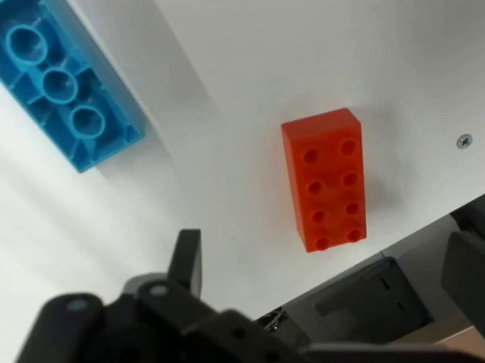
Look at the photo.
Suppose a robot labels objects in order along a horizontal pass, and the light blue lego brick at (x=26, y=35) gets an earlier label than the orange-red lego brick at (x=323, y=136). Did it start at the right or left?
left
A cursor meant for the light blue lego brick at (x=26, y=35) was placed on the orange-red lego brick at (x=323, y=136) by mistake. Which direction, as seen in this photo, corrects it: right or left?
left
